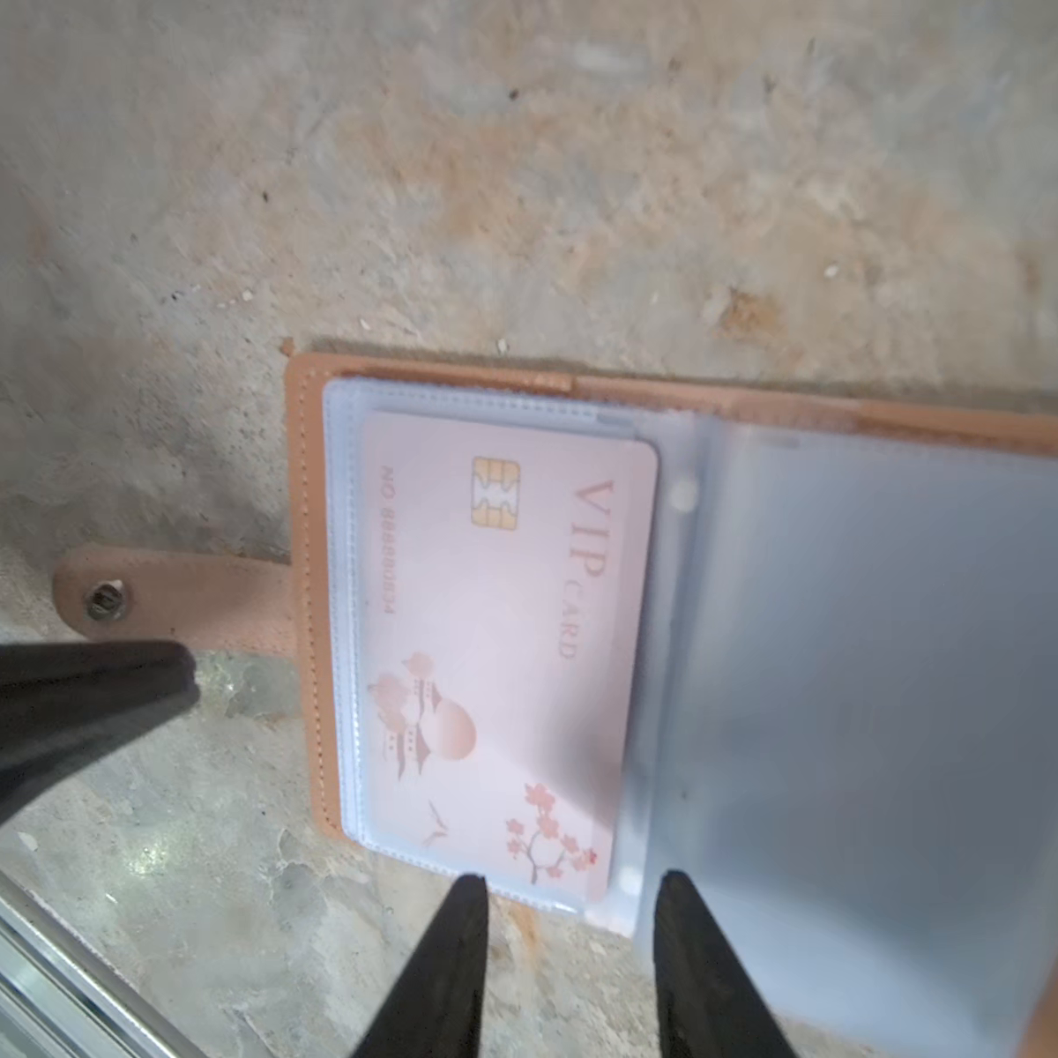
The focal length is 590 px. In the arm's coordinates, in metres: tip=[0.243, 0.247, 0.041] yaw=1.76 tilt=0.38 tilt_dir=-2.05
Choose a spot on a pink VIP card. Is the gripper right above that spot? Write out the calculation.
Pink VIP card: at (506, 631)
Spot straight below the gripper: (608, 801)
Error right in the picture ≈ -0.020 m
Error up in the picture ≈ 0.031 m
Picture right, in the arm's axes = (cos(yaw), sin(yaw)) = (cos(1.76), sin(1.76)) = (-0.188, 0.982)
Picture up, in the arm's axes = (-sin(yaw), cos(yaw)) = (-0.982, -0.188)
Move = error right × picture right + error up × picture up = -0.020 × (-0.188, 0.982) + 0.031 × (-0.982, -0.188) = (-0.027, -0.025) m
Target = tip + move = (0.243, 0.247) + (-0.027, -0.025) = (0.216, 0.222) m
Distance to move = √((-0.027)² + (-0.025)²) = 0.037 m
Lined up (within 0.02 m)? 0.037 ≥ 0.02, so no
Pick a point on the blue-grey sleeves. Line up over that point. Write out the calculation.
Blue-grey sleeves: at (934, 688)
Spot straight below the gripper: (608, 801)
Error right in the picture ≈ 0.054 m
Error up in the picture ≈ 0.030 m
Picture right, in the arm's axes = (cos(yaw), sin(yaw)) = (cos(1.76), sin(1.76)) = (-0.188, 0.982)
Picture up, in the arm's axes = (-sin(yaw), cos(yaw)) = (-0.982, -0.188)
Move = error right × picture right + error up × picture up = 0.054 × (-0.188, 0.982) + 0.030 × (-0.982, -0.188) = (-0.040, 0.047) m
Target = tip + move = (0.243, 0.247) + (-0.040, 0.047) = (0.203, 0.294) m
Distance to move = √((-0.040)² + 0.047²) = 0.062 m
Already lined up (within 0.02 m)? 0.062 ≥ 0.02, so no
